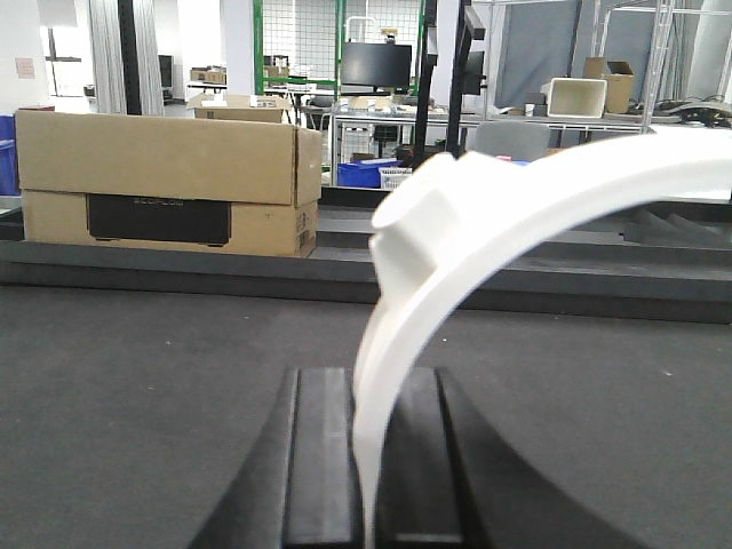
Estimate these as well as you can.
Not the pixel distance, the real one: how far is the surface at (64, 523) from the collar @ (440, 215) (centimeters)?
Answer:
roughly 54.9 cm
Range to the surface at (227, 412) (centimeters)?
Answer:
roughly 65.9 cm
What's nearer the camera in this picture, the collar @ (440, 215) or the surface at (603, 252)?
Answer:
the collar @ (440, 215)
More than 40 cm between the camera and the surface at (228, 197)? Yes or no?
Answer:
yes
What's the depth of the surface at (595, 526) in this frame (centimeters)?
Answer:
roughly 6.5 cm
